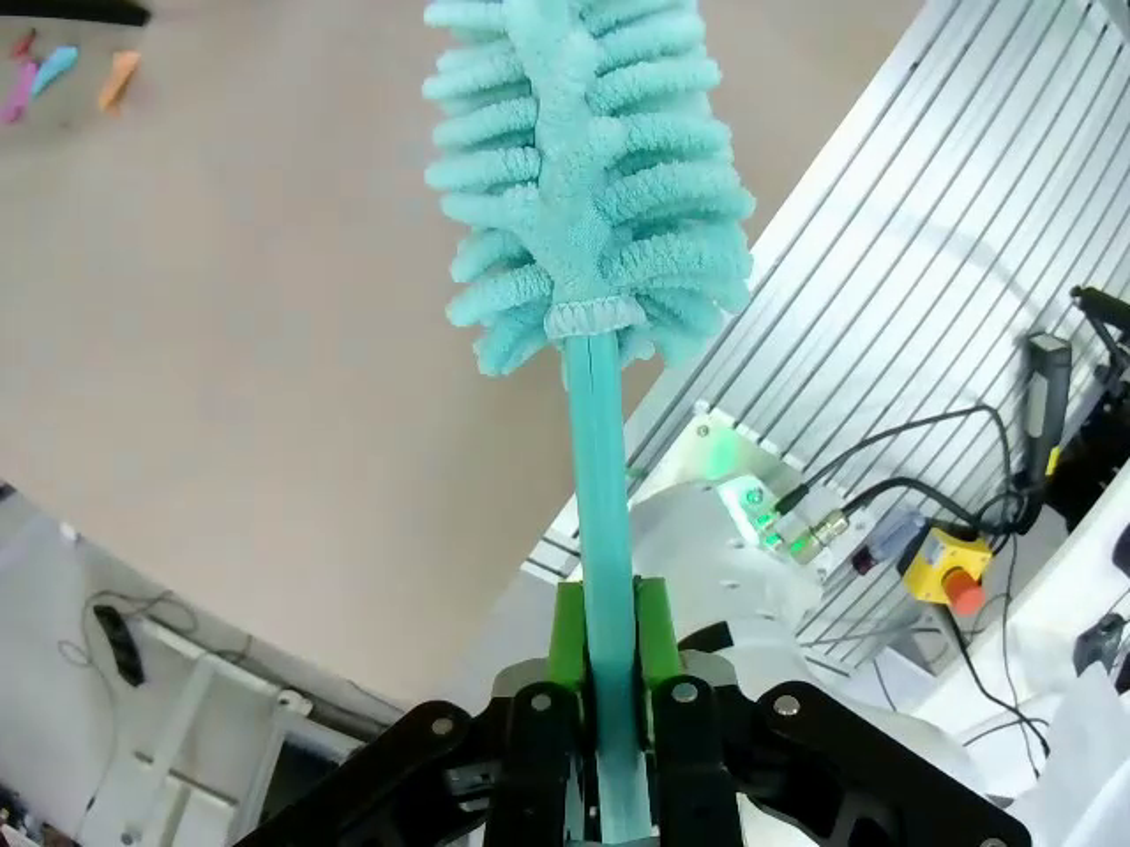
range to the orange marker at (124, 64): 27.7 cm
